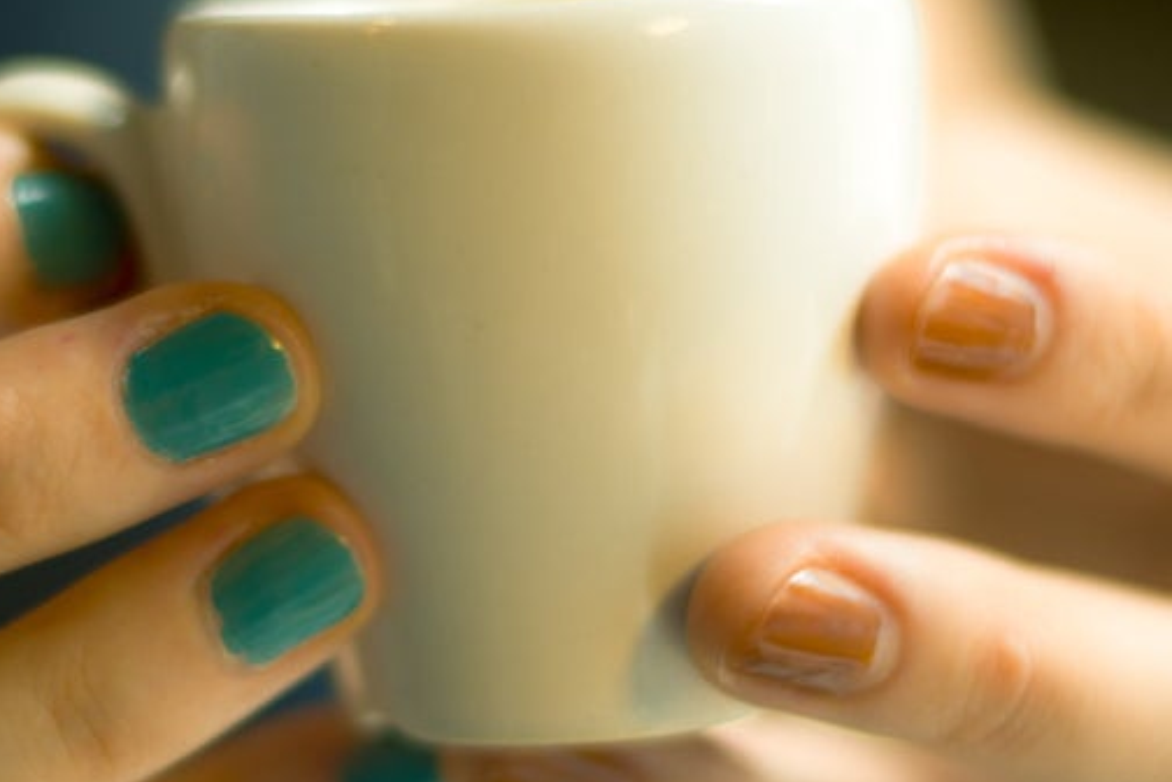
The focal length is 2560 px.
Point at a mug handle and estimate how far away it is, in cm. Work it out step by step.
Position in the image: (82, 133)
Edges: (1, 64), (180, 261)
Span in the image = sqrt((180 - 1)^2 + (261 - 64)^2) = 266 px
True span: about 2.2 cm
Distance from the camera = focal length * true span / span in the image = 2560 * 2.2 / 266 = 21.2 cm
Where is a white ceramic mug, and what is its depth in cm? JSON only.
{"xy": [538, 289], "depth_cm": 18.6}
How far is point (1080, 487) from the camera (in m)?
0.241
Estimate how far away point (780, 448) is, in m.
0.198
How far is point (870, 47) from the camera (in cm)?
19.0
